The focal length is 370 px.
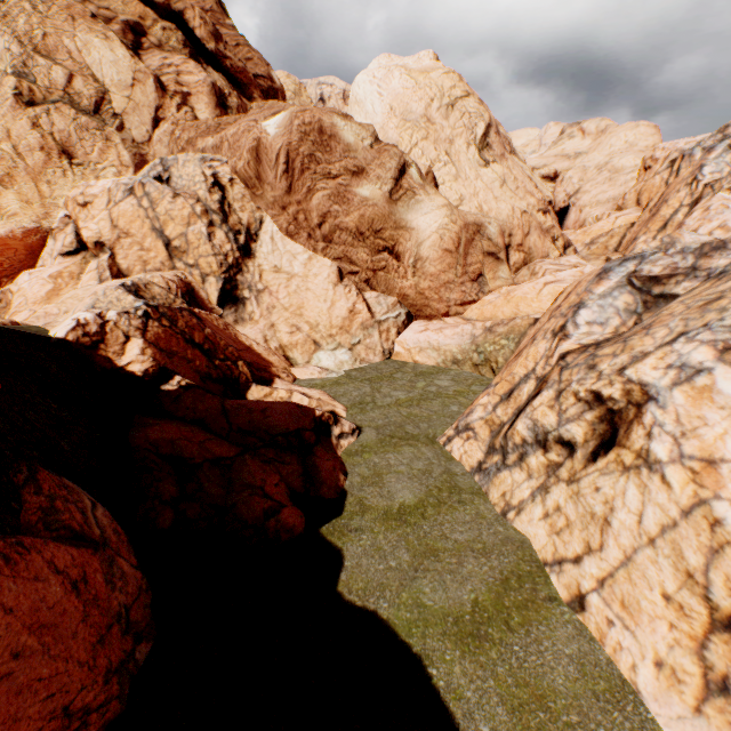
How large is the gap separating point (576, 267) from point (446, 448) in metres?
16.7

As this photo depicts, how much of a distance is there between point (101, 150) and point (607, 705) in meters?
35.3

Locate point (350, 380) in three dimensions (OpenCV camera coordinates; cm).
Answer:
(-77, 77, 1827)

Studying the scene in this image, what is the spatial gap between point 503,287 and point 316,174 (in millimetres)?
13527

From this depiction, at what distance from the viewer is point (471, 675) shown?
6004 millimetres

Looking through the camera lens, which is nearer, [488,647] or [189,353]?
[488,647]

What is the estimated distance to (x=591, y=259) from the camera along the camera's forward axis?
32.5m

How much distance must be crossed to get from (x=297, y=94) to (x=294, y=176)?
2564 inches

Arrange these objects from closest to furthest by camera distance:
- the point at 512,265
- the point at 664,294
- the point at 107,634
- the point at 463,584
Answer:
the point at 107,634, the point at 463,584, the point at 664,294, the point at 512,265

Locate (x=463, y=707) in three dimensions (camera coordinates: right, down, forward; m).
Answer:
(1.50, 5.25, 5.61)

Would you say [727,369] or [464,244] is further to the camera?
[464,244]

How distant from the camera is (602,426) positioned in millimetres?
7691

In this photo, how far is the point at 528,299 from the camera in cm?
2114

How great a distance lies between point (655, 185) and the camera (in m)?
41.6

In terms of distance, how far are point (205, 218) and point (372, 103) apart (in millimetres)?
18038

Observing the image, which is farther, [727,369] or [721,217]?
[721,217]

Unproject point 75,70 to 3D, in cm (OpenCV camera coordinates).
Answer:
(-1959, -1998, 2473)

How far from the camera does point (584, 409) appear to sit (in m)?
8.04

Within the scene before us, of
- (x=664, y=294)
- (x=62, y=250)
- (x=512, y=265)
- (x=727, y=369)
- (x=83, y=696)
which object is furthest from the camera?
(x=512, y=265)

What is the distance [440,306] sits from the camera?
23891mm

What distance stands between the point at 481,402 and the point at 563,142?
87170mm

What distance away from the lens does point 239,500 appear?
864 cm

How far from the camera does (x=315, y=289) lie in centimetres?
2181
